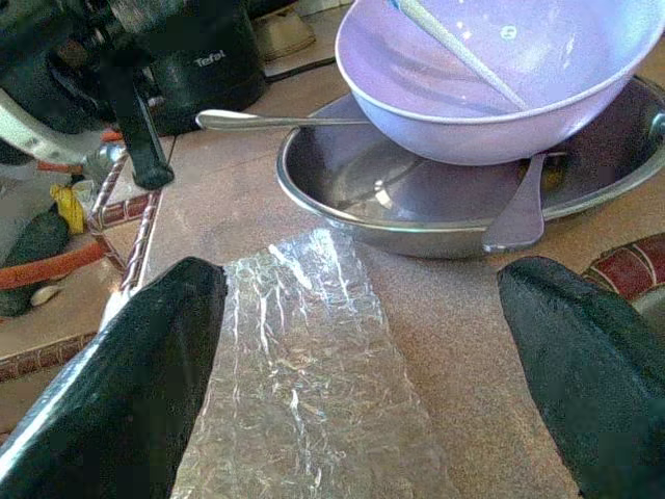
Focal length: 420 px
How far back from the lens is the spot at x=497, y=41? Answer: 23.2cm
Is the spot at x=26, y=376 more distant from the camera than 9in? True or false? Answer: True
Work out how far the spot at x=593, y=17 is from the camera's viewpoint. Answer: 20.6cm
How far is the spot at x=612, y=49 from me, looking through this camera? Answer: 19.0cm
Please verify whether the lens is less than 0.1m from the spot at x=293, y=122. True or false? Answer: False
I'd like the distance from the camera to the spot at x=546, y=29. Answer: 22.4cm
